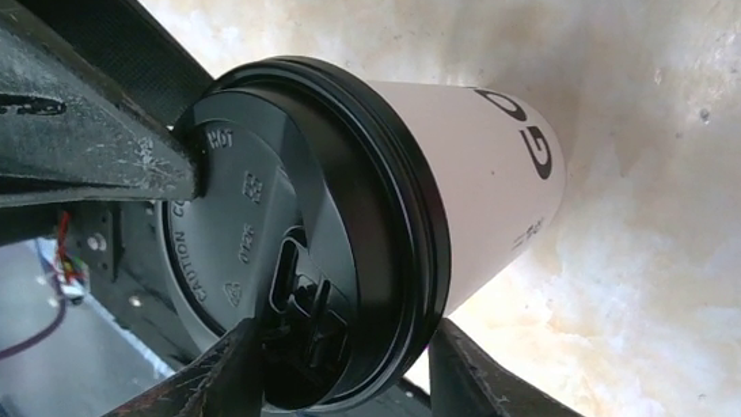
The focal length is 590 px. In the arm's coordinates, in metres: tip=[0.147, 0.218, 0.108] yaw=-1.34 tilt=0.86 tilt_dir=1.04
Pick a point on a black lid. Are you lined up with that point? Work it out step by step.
Black lid: pixel (307, 243)
Spot straight below the gripper: (349, 328)
Offset right in the picture ~ 0.007 m (measured parallel to the ground, though from here the point appears left of the landing spot)
Offset up in the picture ~ 0.029 m
Picture right, in the arm's axes = (cos(yaw), sin(yaw)) = (cos(-1.34), sin(-1.34)) = (0.229, -0.973)
Picture up, in the arm's axes = (-sin(yaw), cos(yaw)) = (0.973, 0.229)
Move = offset right * picture right + offset up * picture up = 0.007 * (0.229, -0.973) + 0.029 * (0.973, 0.229) = (0.030, 0.000) m
New position = tip + move = (0.147, 0.218) + (0.030, 0.000) = (0.177, 0.218) m
Distance to move = sqrt(0.030**2 + 0.000**2) = 0.030 m
Lined up (within 0.02 m)? 0.030 >= 0.02, so no
